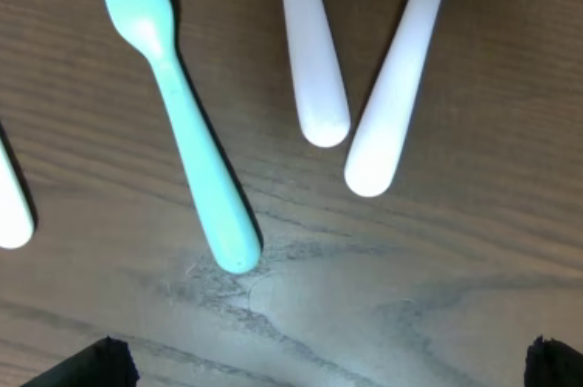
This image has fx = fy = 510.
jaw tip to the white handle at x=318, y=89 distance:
14 centimeters.
